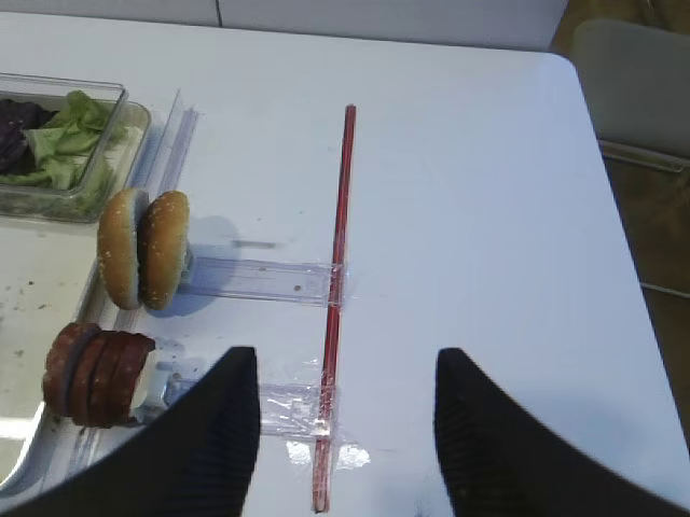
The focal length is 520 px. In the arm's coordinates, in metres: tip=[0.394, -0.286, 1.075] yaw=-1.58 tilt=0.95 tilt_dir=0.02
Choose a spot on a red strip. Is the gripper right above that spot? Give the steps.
Red strip: at (331, 322)
Where the gripper would land: (357, 516)
Gap right in the picture: about -0.020 m
Gap up in the picture: about 0.141 m
Picture right, in the arm's axes = (cos(yaw), sin(yaw)) = (cos(-1.58), sin(-1.58)) = (-0.009, -1.000)
Picture up, in the arm's axes = (-sin(yaw), cos(yaw)) = (1.000, -0.009)
Move = gap right * picture right + gap up * picture up = -0.020 * (-0.009, -1.000) + 0.141 * (1.000, -0.009) = (0.141, 0.019) m
Target = tip + move = (0.394, -0.286) + (0.141, 0.019) = (0.535, -0.267) m
Distance to move = sqrt(0.141^2 + 0.019^2) = 0.142 m
Lined up (within 0.02 m)? 0.142 >= 0.02, so no
